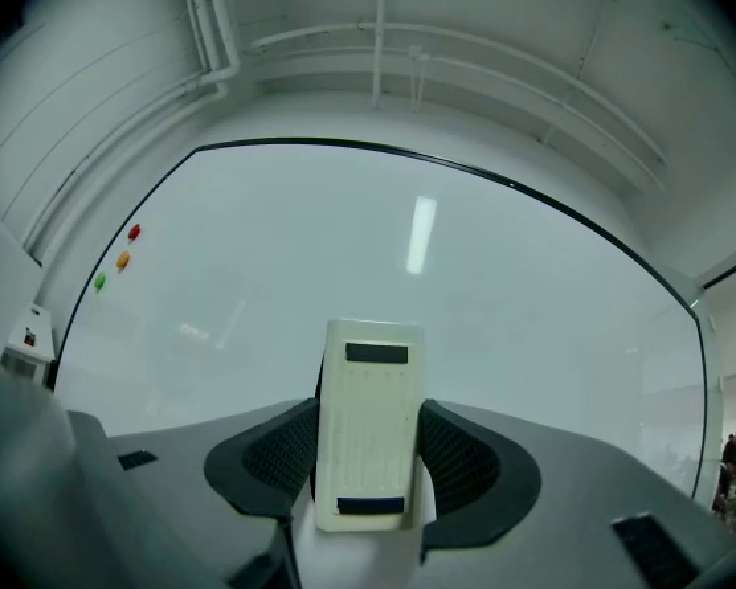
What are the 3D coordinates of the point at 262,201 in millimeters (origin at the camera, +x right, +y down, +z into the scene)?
(-117, -102, 198)

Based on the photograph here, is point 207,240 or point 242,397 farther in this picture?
point 207,240

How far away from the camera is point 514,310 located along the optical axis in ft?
0.432

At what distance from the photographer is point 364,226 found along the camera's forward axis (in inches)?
6.75

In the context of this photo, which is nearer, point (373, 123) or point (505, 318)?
point (505, 318)

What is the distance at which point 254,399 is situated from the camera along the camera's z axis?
4.58 inches

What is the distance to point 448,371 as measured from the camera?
118 mm

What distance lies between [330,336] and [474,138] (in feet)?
4.940

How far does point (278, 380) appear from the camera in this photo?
0.121 m

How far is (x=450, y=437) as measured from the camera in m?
0.063

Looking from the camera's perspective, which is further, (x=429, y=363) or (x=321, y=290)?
(x=321, y=290)

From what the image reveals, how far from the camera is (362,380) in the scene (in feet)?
0.288

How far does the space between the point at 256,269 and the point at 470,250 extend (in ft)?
0.599

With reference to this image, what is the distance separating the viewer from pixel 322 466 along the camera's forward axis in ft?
0.255

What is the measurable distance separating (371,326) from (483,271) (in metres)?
0.109

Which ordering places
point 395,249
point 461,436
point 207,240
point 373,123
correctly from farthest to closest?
point 373,123
point 207,240
point 395,249
point 461,436

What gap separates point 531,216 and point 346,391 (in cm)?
24.3

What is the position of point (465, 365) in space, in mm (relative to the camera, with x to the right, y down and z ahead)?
(63, 47, 118)

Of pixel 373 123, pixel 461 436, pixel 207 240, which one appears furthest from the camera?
pixel 373 123

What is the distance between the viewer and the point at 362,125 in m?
0.983

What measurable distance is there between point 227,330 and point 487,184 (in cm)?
29.6

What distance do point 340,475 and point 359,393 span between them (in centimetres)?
4.3

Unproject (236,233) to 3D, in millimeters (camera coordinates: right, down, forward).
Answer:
(-134, -62, 181)
